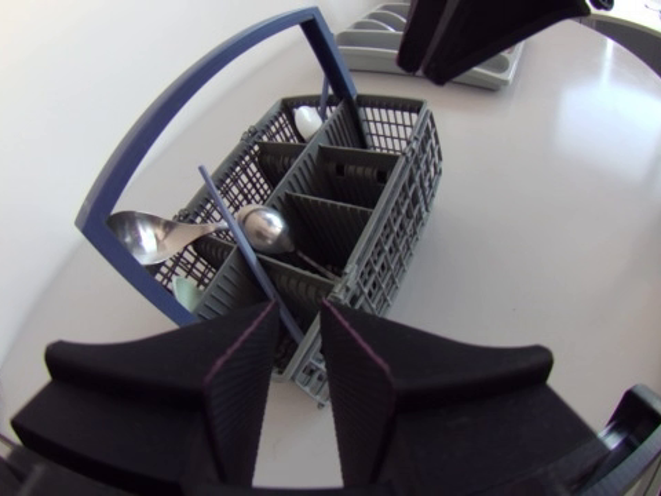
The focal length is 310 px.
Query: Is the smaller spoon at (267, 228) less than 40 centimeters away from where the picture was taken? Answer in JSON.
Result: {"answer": true}
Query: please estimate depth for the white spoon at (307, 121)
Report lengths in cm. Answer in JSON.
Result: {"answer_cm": 22.7}
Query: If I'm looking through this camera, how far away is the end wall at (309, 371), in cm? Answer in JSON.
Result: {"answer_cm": 15.1}
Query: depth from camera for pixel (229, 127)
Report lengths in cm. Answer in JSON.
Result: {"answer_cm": 52.9}
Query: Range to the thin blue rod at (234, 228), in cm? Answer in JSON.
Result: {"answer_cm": 17.8}
